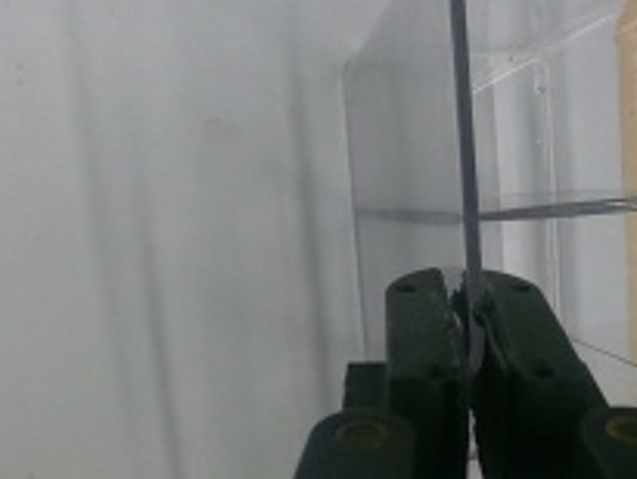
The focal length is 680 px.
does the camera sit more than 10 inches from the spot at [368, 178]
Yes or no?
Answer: No.
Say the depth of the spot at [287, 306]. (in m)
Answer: About 0.179 metres.
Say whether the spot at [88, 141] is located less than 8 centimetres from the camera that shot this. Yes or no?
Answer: No.
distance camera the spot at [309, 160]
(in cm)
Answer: About 18.1 centimetres.
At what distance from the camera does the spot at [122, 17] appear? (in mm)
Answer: About 162 millimetres.
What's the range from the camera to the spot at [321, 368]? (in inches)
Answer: About 7.2 inches.
